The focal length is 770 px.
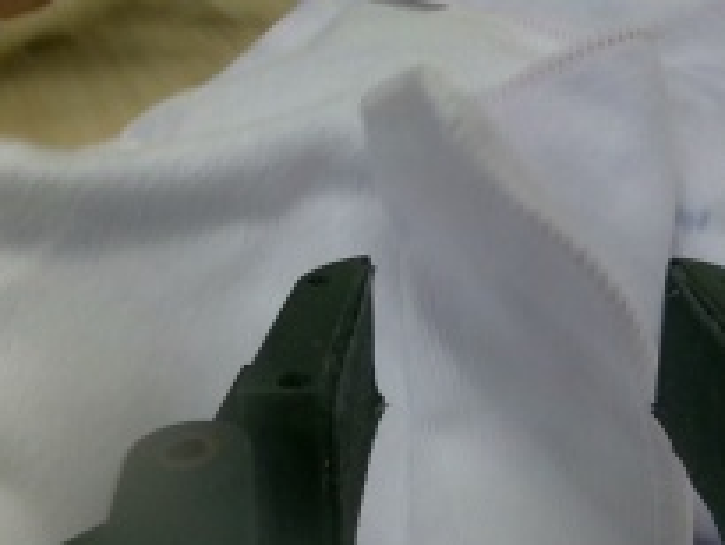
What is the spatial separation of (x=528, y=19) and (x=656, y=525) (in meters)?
0.207

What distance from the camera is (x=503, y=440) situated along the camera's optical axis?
0.176m

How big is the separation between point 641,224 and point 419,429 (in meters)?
0.083

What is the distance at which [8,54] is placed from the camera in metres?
0.407

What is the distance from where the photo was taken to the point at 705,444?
0.084m

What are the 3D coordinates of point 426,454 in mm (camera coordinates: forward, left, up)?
(184, -16, -44)

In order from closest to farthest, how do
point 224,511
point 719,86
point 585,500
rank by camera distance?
point 224,511 → point 585,500 → point 719,86

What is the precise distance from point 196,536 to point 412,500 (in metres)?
0.126

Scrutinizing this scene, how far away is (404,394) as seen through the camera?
0.195 metres

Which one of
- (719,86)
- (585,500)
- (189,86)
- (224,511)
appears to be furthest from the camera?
(189,86)

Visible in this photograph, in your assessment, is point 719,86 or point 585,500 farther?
point 719,86

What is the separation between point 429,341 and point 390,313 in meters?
0.015

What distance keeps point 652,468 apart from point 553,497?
23mm

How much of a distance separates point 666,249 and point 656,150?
0.110 feet

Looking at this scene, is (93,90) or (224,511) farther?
(93,90)

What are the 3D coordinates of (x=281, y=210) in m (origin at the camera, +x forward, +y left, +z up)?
(0.234, 0.023, 0.018)

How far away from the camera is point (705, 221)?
0.684 ft

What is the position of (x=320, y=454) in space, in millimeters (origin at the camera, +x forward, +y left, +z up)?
(75, 4, -17)

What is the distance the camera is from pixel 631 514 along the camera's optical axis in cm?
15.0

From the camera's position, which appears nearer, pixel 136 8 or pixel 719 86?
pixel 719 86

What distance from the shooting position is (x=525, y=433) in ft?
0.569

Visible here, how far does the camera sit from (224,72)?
0.331m

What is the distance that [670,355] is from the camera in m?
0.094
